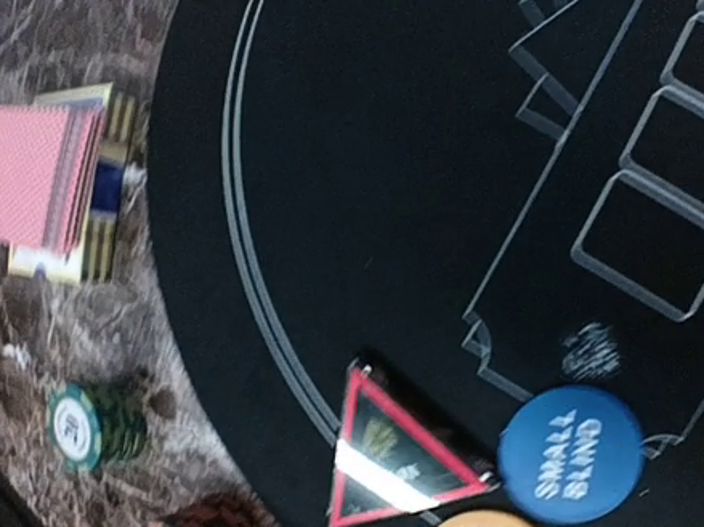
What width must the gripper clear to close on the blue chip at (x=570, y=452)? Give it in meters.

0.049

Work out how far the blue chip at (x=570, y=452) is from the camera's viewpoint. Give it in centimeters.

17.7

